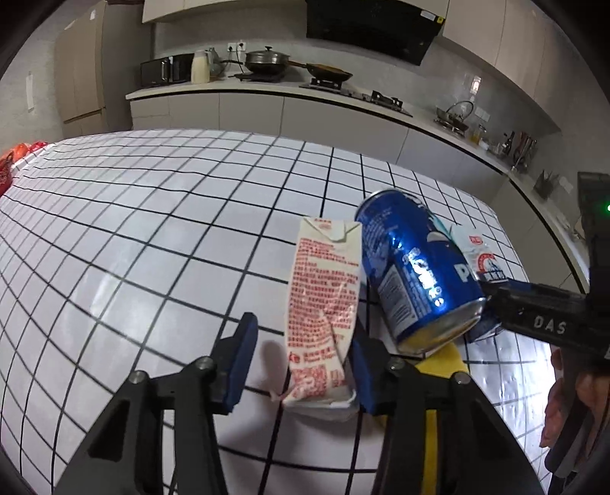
Query: How far back from the lens is the spot at 443,105? A rough figure will do. Don't use digits.
Result: one hundred twenty-nine centimetres
Query: Given the spot at 417,195 and the spot at 420,105, return the one farther from the camera.
Result: the spot at 420,105
Query: please estimate depth for the spot at 233,435
A rough figure will do. Don't use digits.
Result: ten centimetres
Query: How much more distant from the viewpoint is the spot at 276,66 than the spot at 107,194? A rough figure will do. Don't use digits.
Result: ninety-six centimetres
Query: Guess how far the spot at 212,206 is from the lens. A rough figure will do. Don't use digits.
Result: twenty-one centimetres
Query: Taking depth into account, what's the distance between the spot at 443,105 and the spot at 233,435? A rough figure will do. Don't use digits.
Result: two hundred sixteen centimetres
Query: How far off is the spot at 276,66 from the spot at 212,206? A rough figure will do. Don't use digits.
Result: one hundred fifty-seven centimetres
